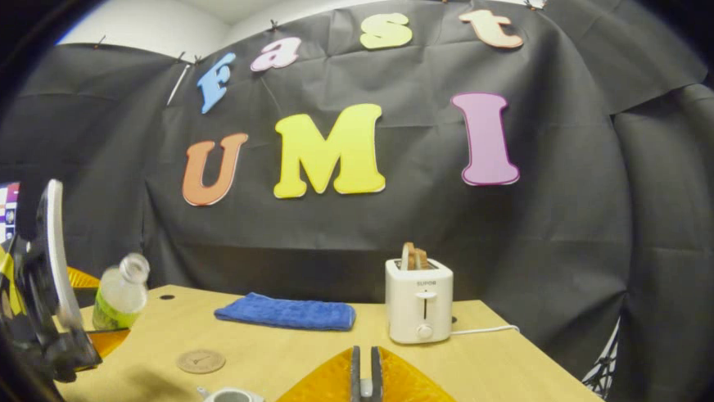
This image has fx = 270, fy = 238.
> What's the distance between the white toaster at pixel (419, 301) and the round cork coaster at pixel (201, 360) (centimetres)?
Approximately 43.7cm.
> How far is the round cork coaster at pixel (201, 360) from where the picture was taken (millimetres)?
The camera is 319mm from the round cork coaster at pixel (201, 360).
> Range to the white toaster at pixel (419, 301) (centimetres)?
It's roughly 43.9cm from the lens.
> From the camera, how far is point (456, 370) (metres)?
Roughly 0.315m.
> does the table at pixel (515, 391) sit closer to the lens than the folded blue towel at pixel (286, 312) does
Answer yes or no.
yes
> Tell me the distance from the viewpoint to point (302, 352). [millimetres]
Looks like 413mm.
